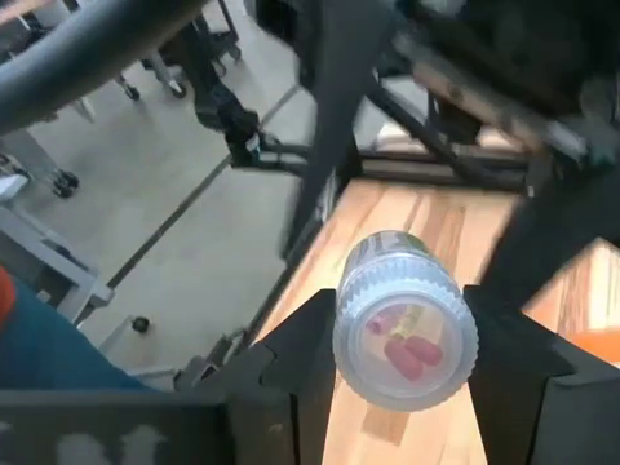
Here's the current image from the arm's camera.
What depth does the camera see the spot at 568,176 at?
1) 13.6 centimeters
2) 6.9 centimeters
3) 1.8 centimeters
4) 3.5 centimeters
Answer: 1)
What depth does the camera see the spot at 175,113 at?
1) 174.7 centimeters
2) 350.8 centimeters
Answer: 2)
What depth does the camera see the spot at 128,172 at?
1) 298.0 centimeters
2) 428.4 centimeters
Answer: 1)
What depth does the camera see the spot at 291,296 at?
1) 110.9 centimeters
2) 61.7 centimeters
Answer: 2)
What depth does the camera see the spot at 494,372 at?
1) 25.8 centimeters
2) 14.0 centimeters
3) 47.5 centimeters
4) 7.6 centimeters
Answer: 4)
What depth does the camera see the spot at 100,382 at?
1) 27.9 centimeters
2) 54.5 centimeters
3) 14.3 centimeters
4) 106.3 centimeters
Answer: 4)
